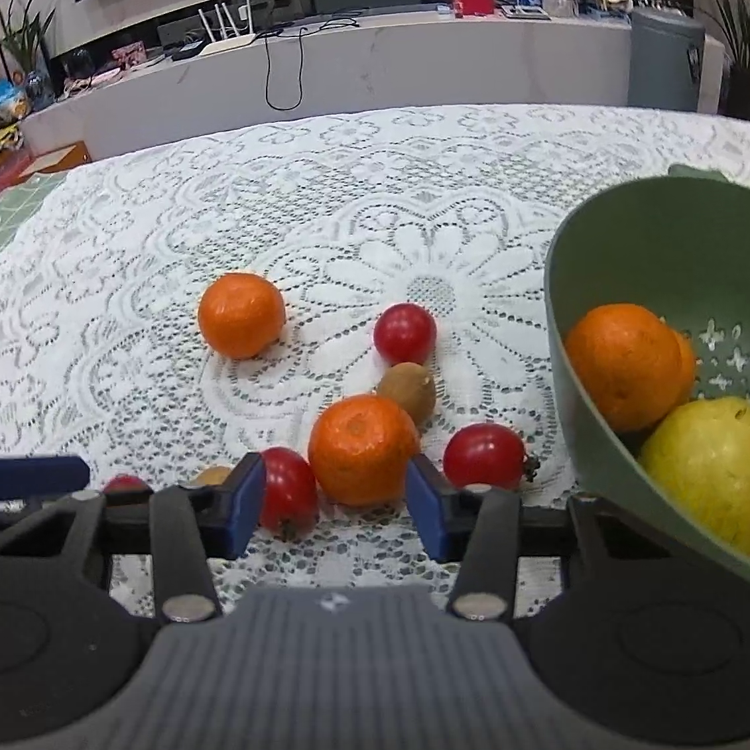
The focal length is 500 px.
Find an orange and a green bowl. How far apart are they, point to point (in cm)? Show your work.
Orange: pixel (363, 440), depth ≈ 18.0 cm
Green bowl: pixel (735, 266), depth ≈ 19.2 cm
Gap in the image plane ≈ 21.0 cm
Depth gap = 19.2 − 18.0 = 1.2 cm
Distance = √(gap in the image plane² + depth gap²) = √(21.0² + 1.2²) = 21.0 cm
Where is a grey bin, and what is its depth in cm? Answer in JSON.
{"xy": [665, 39], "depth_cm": 100.1}
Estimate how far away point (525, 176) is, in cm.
35.7
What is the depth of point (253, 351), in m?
0.257
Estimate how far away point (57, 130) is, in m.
1.725
